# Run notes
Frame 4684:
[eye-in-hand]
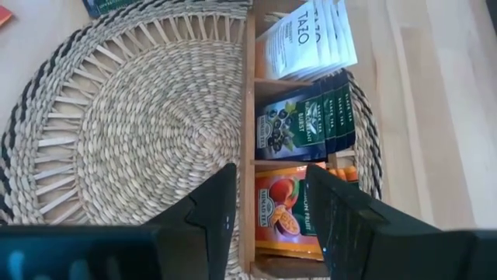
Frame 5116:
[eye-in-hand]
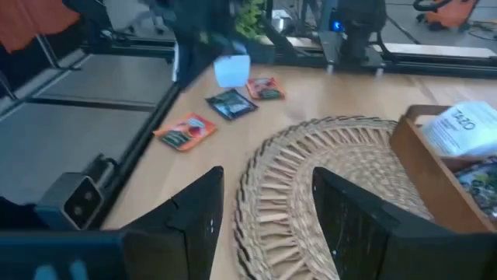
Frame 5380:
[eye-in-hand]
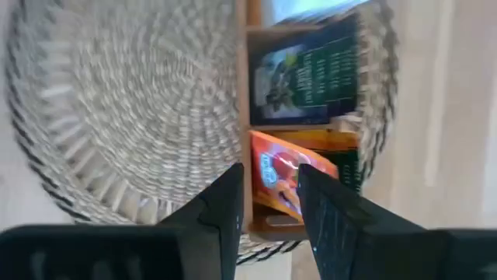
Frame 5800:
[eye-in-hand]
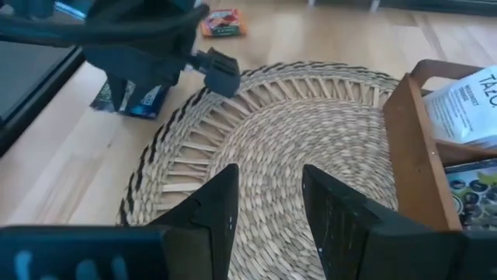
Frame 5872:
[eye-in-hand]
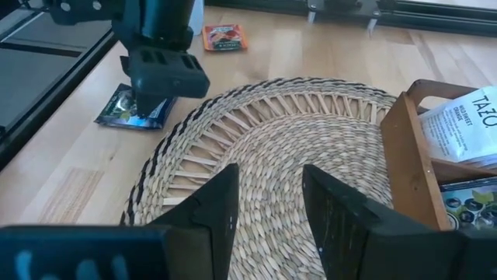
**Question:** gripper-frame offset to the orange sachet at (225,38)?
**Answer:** left 4.7 centimetres, up 6.7 centimetres, forward 31.9 centimetres

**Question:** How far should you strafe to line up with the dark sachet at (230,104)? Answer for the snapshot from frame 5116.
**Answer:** left 4.3 centimetres

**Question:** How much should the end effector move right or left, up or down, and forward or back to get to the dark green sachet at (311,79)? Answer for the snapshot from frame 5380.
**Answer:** right 3.5 centimetres, up 3.3 centimetres, forward 9.0 centimetres

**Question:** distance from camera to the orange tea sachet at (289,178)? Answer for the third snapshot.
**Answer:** 17.8 centimetres

